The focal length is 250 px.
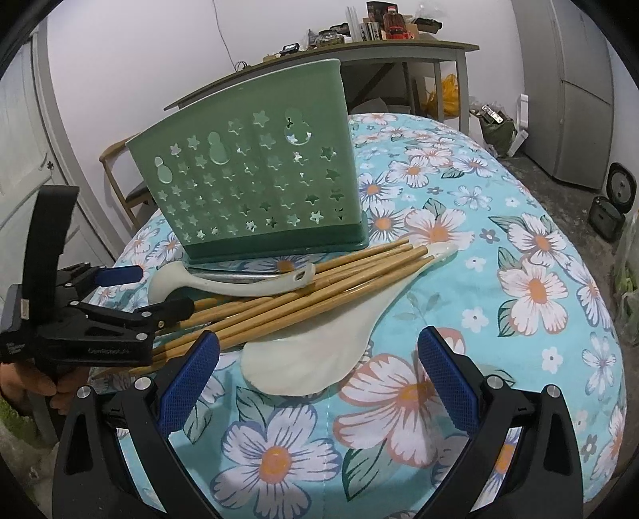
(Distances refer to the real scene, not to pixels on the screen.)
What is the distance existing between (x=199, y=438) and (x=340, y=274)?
0.14 m

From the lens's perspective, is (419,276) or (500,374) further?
(419,276)

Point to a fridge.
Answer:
(575, 88)

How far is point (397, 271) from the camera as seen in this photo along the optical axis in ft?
0.50

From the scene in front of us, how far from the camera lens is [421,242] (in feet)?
0.59

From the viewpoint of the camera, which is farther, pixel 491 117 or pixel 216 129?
pixel 491 117

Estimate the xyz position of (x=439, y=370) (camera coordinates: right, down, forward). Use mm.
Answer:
(51, 44, 85)

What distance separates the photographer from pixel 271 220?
194 millimetres

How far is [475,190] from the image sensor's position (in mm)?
211

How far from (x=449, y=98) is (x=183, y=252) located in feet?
5.64

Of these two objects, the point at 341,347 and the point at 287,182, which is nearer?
the point at 341,347

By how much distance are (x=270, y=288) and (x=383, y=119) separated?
44.4 cm

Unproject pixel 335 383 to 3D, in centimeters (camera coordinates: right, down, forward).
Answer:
(1.0, 6.3, 11.8)

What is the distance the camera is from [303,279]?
0.15m

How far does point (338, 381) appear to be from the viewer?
0.389ft

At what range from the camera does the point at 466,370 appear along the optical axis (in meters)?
0.07

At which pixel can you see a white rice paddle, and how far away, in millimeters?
(319, 355), 132 millimeters

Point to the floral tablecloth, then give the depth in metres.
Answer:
(499, 248), 0.154 metres

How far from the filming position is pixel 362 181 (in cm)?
26.7

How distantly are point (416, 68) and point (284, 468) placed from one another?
2012 mm
